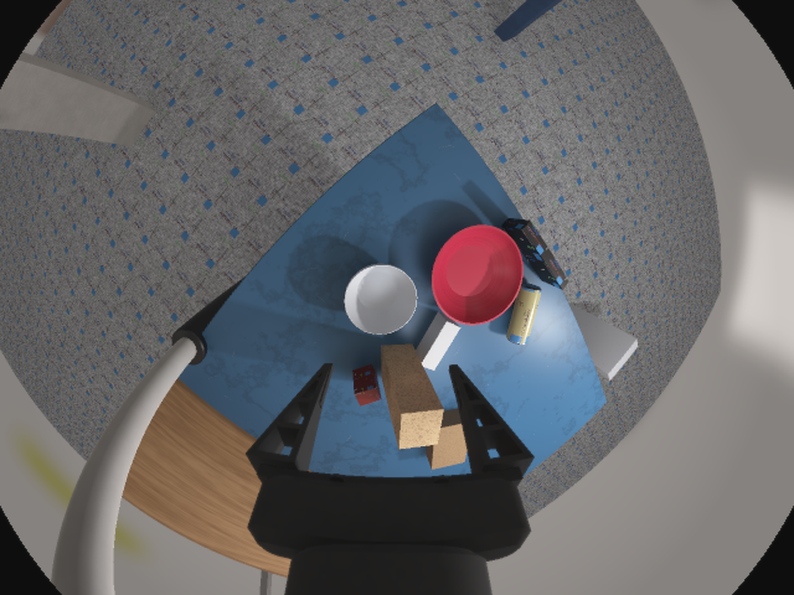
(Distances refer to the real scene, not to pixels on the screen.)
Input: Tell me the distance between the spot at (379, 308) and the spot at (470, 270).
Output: 202 mm.
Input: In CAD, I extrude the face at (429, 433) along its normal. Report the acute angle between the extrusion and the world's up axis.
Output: 0°.
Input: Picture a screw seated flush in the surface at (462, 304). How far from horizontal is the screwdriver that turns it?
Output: 49°.
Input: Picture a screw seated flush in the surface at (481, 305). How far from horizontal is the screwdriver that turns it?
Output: 46°.
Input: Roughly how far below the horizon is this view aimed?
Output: 69°.
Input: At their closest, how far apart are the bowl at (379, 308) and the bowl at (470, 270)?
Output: 33 mm.
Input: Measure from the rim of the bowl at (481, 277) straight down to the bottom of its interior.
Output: 48 mm.
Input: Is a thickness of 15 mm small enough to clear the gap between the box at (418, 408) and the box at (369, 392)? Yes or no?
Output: No.
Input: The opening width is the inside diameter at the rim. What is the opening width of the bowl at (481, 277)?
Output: 190 mm.
